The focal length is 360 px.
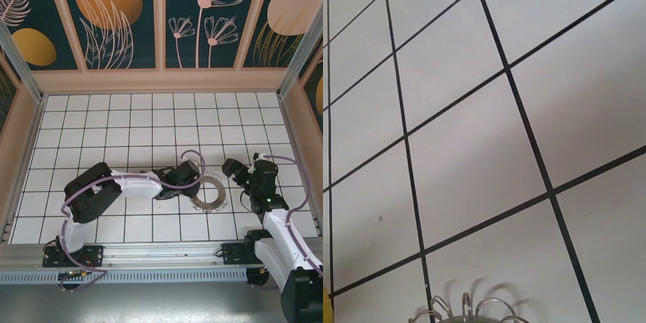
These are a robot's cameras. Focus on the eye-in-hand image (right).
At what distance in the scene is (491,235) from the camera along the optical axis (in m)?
0.216

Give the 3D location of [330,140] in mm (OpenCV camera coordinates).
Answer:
(-155, -21, 358)

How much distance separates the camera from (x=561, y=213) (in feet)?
0.642

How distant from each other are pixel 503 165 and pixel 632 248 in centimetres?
9.1

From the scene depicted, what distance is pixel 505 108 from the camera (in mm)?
242

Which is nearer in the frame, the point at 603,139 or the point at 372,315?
the point at 603,139

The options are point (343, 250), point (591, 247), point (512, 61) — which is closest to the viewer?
point (591, 247)

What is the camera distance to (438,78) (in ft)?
0.958

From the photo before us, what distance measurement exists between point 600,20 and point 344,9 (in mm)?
338

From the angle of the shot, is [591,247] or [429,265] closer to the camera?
[591,247]

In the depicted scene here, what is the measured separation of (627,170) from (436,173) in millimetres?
132

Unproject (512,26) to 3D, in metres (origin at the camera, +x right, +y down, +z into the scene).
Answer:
(0.020, -0.099, 0.265)

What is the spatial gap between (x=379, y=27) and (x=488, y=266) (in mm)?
284

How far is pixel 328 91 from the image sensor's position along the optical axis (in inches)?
15.54

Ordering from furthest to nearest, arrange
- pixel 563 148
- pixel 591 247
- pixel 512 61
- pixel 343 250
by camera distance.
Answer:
pixel 343 250, pixel 512 61, pixel 563 148, pixel 591 247

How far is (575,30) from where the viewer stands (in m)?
0.231

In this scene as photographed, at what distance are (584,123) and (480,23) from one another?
0.436ft

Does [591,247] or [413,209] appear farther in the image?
[413,209]

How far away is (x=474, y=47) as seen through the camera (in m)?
0.280

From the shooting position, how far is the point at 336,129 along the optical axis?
35.8cm

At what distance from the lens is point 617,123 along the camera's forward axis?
195 millimetres

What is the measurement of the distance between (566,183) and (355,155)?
20.7 cm

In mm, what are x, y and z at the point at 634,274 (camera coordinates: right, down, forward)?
(71, 53, 165)
